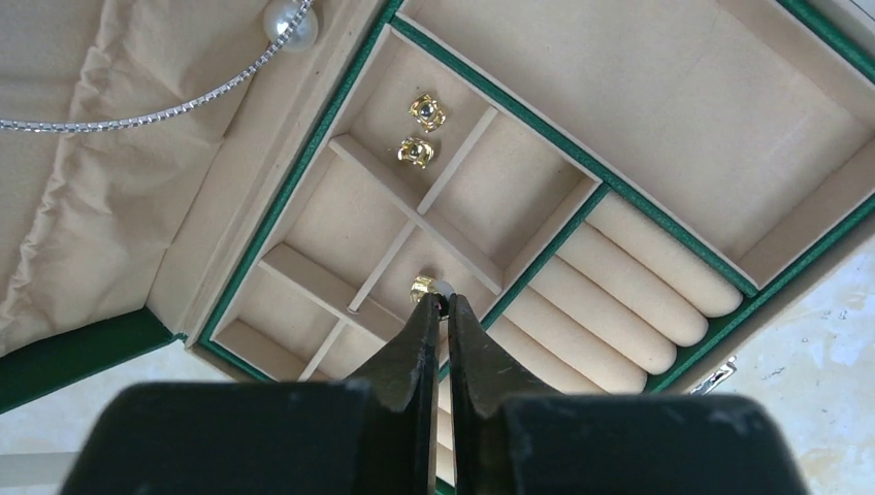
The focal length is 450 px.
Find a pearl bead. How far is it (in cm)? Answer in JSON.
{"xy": [274, 30], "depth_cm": 12.5}
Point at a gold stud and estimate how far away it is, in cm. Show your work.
Location: (426, 110)
Edge pixels: (416, 99), (439, 125)
Apparent size = sqrt((439 - 416)**2 + (125 - 99)**2) = 35 px
True size ~ 1.2 cm
Depth = focal length * true size / apparent size = 450 * 1.2 / 35 = 15.4 cm
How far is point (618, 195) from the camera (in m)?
0.145
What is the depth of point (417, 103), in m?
0.155
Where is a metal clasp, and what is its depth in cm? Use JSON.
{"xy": [712, 381], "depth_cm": 16.3}
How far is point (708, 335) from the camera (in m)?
0.156
